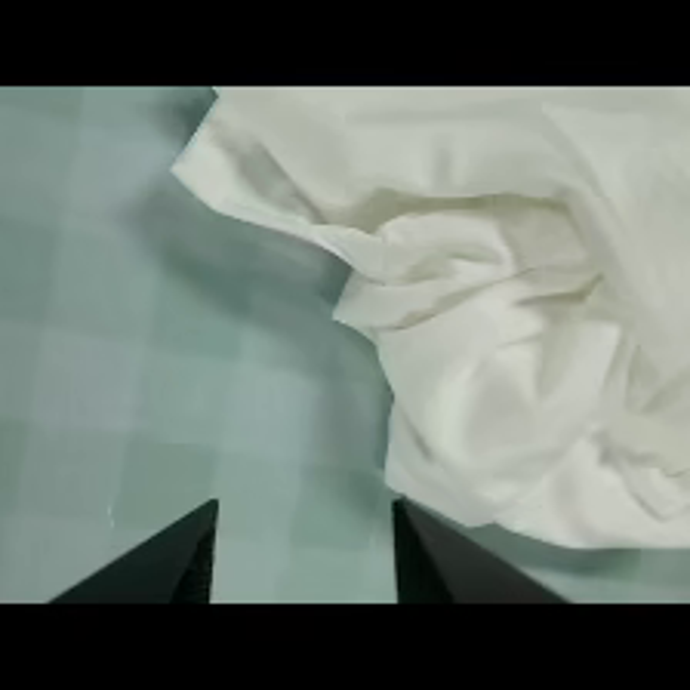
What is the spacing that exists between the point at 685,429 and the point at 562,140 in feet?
0.52

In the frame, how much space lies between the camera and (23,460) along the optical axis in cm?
29.1

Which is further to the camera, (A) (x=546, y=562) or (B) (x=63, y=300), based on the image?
(A) (x=546, y=562)

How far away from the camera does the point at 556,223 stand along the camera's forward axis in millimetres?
256

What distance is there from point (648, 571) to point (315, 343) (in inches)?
9.67

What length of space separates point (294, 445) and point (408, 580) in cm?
14.8

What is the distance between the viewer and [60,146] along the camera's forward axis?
272 mm

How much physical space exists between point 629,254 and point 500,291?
0.152 feet

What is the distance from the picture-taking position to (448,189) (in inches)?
9.68

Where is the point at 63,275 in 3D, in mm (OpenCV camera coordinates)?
(-94, -43, 281)

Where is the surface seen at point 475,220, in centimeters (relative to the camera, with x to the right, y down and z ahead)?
(6.3, -5.9, 25.2)

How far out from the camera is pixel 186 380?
11.93 inches

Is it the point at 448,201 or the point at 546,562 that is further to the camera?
the point at 546,562

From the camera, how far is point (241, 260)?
0.984 feet

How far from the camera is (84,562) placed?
1.002 ft

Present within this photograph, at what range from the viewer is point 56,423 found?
0.29 m

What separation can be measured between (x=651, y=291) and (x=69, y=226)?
0.22 meters

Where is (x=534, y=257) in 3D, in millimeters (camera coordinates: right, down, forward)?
(87, -47, 262)

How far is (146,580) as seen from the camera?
14.0cm

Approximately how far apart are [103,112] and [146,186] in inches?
1.23
